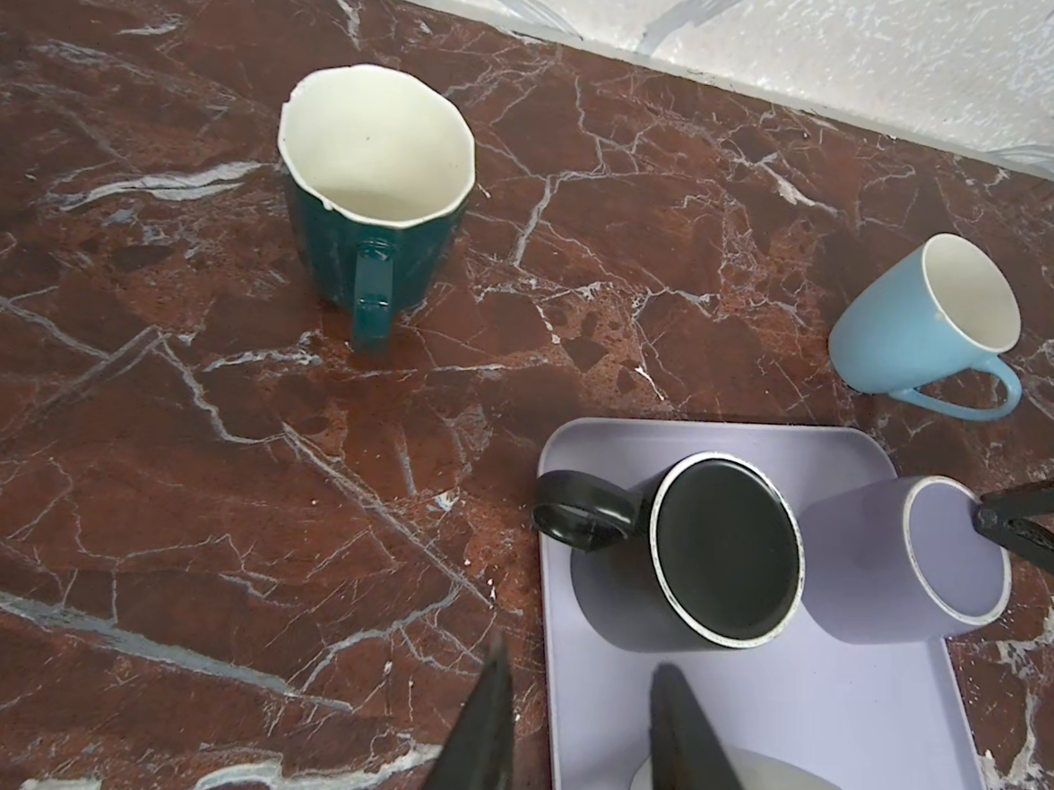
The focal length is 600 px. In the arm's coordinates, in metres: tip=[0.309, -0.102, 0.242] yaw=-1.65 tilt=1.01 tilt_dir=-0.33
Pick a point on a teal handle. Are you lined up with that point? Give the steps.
Teal handle: at (373, 279)
Where the gripper would land, going straight down: (402, 699)
Offset right in the image ≈ -0.044 m
Offset up in the image ≈ 0.149 m
Image right, in the arm's axes = (cos(yaw), sin(yaw)) = (cos(-1.65), sin(-1.65)) = (-0.079, -0.997)
Image up, in the arm's axes = (-sin(yaw), cos(yaw)) = (0.997, -0.079)
Move = offset right × image right + offset up × image up = -0.044 × (-0.079, -0.997) + 0.149 × (0.997, -0.079) = (0.152, 0.032) m
Goal = tip + move = (0.309, -0.102) + (0.152, 0.032) = (0.461, -0.070) m
Distance to move = √(0.152² + 0.032²) = 0.155 m
Lined up (within 0.02 m)? 0.155 ≥ 0.02, so no
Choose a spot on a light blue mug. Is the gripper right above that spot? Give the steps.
Light blue mug: at (935, 321)
Where the gripper would land, going straight down: (402, 699)
Offset right in the image ≈ 0.291 m
Offset up in the image ≈ 0.200 m
Image right, in the arm's axes = (cos(yaw), sin(yaw)) = (cos(-1.65), sin(-1.65)) = (-0.079, -0.997)
Image up, in the arm's axes = (-sin(yaw), cos(yaw)) = (0.997, -0.079)
Move = offset right × image right + offset up × image up = 0.291 × (-0.079, -0.997) + 0.200 × (0.997, -0.079) = (0.176, -0.306) m
Goal = tip + move = (0.309, -0.102) + (0.176, -0.306) = (0.485, -0.408) m
Distance to move = √(0.176² + (-0.306)²) = 0.353 m
Lined up (within 0.02 m)? 0.353 ≥ 0.02, so no
